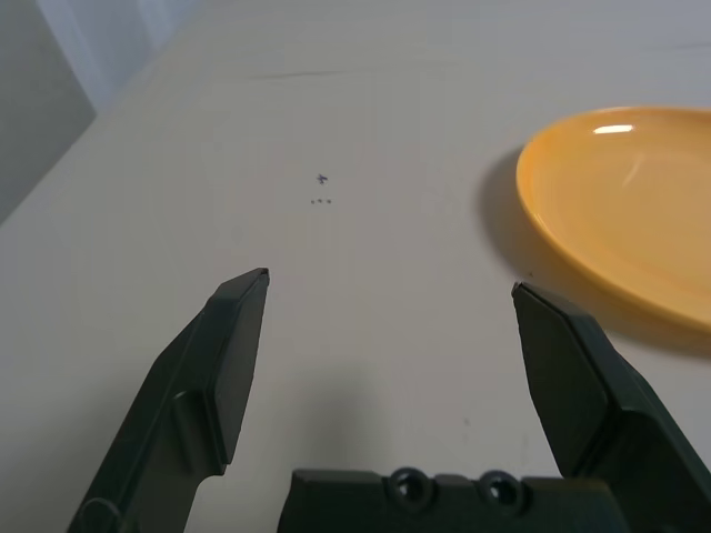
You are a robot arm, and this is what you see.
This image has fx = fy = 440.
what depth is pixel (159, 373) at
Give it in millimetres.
81 mm
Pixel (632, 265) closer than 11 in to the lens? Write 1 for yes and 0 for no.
1
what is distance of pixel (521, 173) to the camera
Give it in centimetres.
24.4 cm
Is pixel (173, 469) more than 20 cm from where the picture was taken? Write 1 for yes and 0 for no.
0
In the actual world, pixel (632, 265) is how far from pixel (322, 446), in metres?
0.167 m
